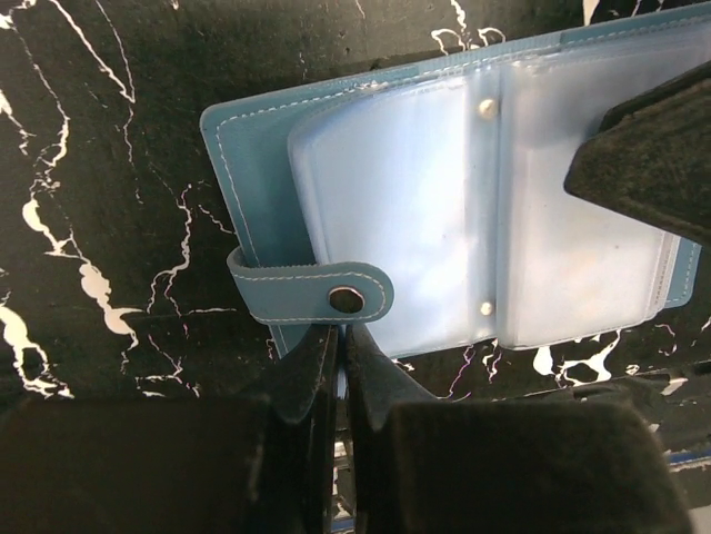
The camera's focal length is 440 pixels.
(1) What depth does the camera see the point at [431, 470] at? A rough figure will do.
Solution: 3 cm
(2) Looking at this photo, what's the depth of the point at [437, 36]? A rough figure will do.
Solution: 12 cm
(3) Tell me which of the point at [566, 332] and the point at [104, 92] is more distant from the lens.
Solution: the point at [566, 332]
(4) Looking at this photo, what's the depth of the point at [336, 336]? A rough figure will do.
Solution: 12 cm
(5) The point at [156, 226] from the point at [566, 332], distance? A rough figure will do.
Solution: 14 cm
